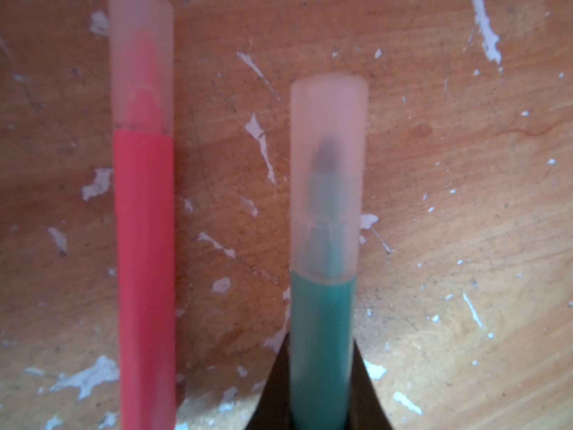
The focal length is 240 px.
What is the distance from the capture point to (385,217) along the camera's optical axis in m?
0.096

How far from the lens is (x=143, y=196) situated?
76 millimetres

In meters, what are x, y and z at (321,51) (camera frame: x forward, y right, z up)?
(0.084, 0.013, 0.055)

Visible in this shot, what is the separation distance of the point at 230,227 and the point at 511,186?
0.125 meters

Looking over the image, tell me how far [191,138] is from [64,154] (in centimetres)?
3.7

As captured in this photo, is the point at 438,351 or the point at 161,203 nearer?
the point at 161,203

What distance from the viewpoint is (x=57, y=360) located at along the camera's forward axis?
0.300 feet

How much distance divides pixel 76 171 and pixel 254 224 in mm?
57

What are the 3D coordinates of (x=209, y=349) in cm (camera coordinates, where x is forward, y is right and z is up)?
(9.6, -2.8, -4.7)

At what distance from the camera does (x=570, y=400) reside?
124 mm

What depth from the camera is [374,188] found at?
0.307ft

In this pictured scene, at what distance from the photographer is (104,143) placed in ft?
0.271

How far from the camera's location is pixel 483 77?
0.091 metres

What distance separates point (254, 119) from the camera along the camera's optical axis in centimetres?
8.5

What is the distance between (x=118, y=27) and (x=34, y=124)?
37 millimetres

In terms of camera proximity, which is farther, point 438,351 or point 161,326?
point 438,351

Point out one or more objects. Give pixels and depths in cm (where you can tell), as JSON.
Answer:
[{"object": "green pen", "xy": [322, 334]}, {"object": "translucent cap", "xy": [330, 167]}, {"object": "pink-red pen", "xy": [145, 261], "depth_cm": 7.8}]
